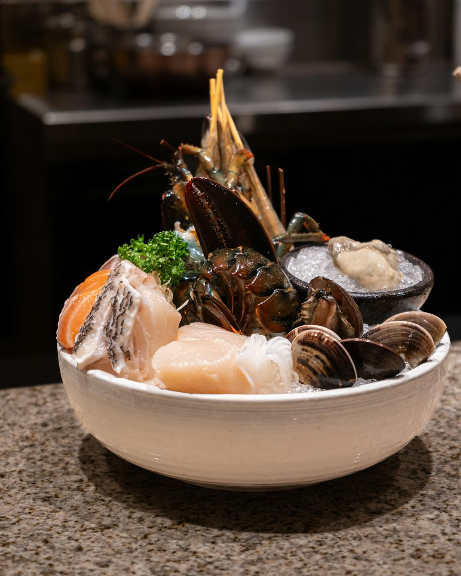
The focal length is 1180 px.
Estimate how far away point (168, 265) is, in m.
0.769
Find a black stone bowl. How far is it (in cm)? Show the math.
Pixel: (375, 299)
Endpoints: (288, 278), (426, 298)
Apparent size = sqrt((426 - 288)^2 + (298 - 278)^2) = 139 px
Actual size ≈ 9.0 cm
Distance = focal length * actual size / apparent size = 1180 * 9.0 / 139 = 76.4 cm
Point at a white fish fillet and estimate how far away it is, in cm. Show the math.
Pixel: (127, 325)
Endpoints: (107, 370), (149, 275)
Apparent size = sqrt((149 - 107)^2 + (370 - 275)^2) = 104 px
Actual size ≈ 6.1 cm
Distance = focal length * actual size / apparent size = 1180 * 6.1 / 104 = 69.2 cm
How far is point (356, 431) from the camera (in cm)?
66.3
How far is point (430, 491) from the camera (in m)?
0.714
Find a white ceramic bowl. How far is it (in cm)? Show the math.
Pixel: (257, 425)
Endpoints: (87, 428), (430, 416)
Apparent size = sqrt((430 - 87)^2 + (428 - 416)^2) = 343 px
Actual size ≈ 19.3 cm
Distance = focal length * actual size / apparent size = 1180 * 19.3 / 343 = 66.4 cm
